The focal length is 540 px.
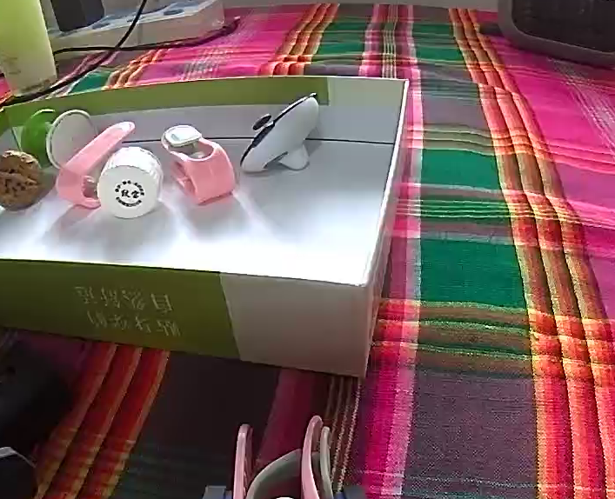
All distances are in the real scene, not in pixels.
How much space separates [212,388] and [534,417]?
0.095 meters

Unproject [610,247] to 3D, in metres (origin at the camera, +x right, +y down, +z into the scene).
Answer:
(0.122, -0.007, 0.193)

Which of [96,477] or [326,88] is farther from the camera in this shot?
[326,88]

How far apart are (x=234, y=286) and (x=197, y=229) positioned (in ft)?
0.275

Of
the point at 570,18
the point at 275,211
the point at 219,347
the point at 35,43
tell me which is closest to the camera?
the point at 219,347

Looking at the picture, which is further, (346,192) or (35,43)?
(35,43)

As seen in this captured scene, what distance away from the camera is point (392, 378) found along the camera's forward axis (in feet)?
0.500

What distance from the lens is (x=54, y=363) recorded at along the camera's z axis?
0.549 feet

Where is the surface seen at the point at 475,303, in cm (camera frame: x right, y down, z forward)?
(5.6, 1.7, 17.4)

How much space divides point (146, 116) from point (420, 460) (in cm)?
22.9

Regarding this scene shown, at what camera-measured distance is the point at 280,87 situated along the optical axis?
255 mm

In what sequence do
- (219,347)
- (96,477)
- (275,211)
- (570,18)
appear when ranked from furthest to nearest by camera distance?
(570,18) > (275,211) > (219,347) > (96,477)

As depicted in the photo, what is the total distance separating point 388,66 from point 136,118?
0.181 metres

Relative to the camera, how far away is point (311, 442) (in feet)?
0.395

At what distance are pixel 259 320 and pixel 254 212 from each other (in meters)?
0.085

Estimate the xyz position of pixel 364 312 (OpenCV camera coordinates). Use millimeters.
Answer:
(15, 16, 135)

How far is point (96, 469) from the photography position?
0.438 ft

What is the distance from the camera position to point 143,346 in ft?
0.545

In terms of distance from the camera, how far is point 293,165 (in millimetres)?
244

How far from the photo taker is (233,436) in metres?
0.140

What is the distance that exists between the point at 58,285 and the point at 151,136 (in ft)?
0.496

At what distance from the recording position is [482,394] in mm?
145

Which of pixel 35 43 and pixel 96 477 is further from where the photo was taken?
pixel 35 43
